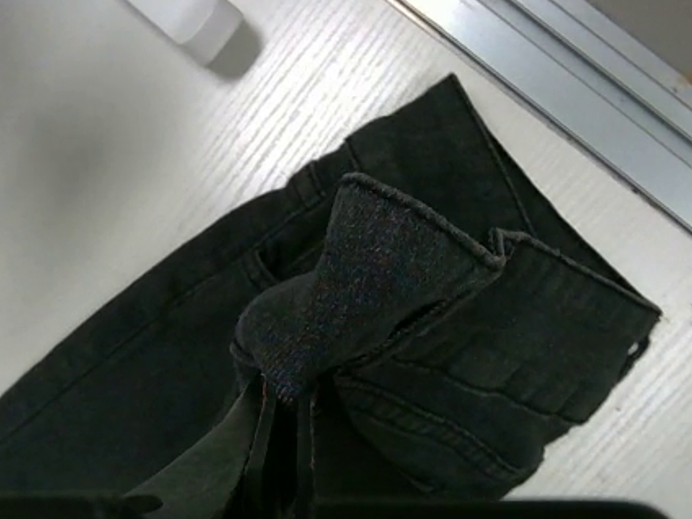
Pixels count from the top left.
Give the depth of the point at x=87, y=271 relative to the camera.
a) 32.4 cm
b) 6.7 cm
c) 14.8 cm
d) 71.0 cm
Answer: a) 32.4 cm
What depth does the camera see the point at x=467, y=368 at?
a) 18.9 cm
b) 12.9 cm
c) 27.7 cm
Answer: c) 27.7 cm
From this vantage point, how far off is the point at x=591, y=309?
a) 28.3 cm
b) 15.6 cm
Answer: a) 28.3 cm
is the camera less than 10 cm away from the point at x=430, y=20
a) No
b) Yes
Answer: a) No
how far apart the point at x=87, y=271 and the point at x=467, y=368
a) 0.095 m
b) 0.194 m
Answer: b) 0.194 m
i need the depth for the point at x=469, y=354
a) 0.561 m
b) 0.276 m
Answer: b) 0.276 m
